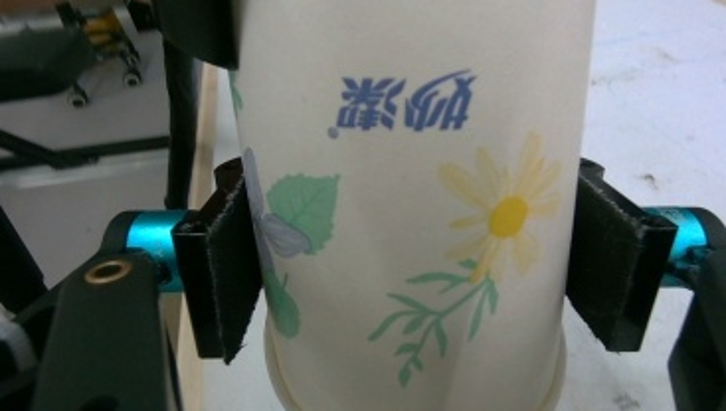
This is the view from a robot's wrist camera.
the spot at pixel <479, 362> depth: 7.6 cm
line length the spot at pixel <479, 362> to the spot at pixel <99, 200>: 147.6 cm
camera-to-spot at pixel <244, 299> distance: 8.7 cm
the spot at pixel <204, 109> camera range: 34.6 cm
the spot at pixel <99, 200> camera distance: 130.5 cm
